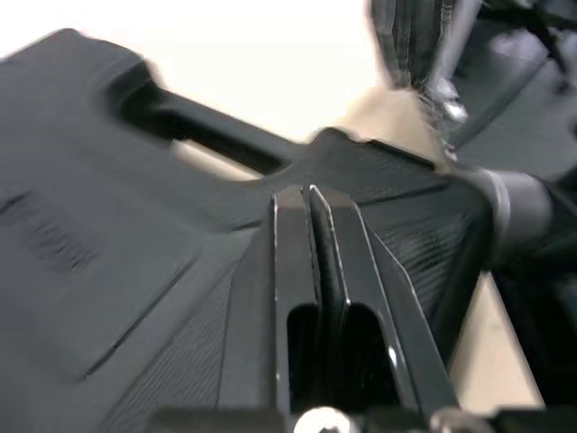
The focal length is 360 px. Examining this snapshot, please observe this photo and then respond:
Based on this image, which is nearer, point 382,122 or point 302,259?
point 302,259

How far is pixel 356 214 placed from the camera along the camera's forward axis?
7.6 centimetres

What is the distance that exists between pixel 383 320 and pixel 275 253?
0.022 m

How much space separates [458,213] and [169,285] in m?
0.112

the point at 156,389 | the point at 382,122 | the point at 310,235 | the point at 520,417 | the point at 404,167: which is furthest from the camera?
the point at 382,122

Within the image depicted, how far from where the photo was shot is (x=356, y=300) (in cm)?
6.0

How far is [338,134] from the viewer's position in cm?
16.9

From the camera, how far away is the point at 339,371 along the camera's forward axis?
0.208 feet

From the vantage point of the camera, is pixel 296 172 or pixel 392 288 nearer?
pixel 392 288

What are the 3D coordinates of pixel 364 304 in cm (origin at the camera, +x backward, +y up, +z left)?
(-6.0, -1.5, -1.3)

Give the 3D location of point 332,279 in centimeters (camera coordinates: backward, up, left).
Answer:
(-6.4, -1.2, -0.8)

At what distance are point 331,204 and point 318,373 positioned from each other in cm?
3.5

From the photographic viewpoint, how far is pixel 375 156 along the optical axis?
157mm

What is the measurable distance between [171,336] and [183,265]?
0.025 m

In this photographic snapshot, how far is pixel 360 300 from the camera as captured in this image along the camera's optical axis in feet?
0.197

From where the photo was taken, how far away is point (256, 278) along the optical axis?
0.064 m

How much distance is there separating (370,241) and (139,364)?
8.3 centimetres

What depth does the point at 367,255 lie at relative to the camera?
0.067 m

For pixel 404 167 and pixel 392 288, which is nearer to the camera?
pixel 392 288

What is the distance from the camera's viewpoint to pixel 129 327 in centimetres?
11.6

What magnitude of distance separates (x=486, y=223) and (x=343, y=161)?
64mm

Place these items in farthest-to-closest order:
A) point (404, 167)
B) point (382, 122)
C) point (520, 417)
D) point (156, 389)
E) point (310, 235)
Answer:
point (382, 122) > point (404, 167) > point (156, 389) > point (310, 235) > point (520, 417)

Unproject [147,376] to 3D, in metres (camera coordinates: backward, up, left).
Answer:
(-0.104, -0.048, 0.042)
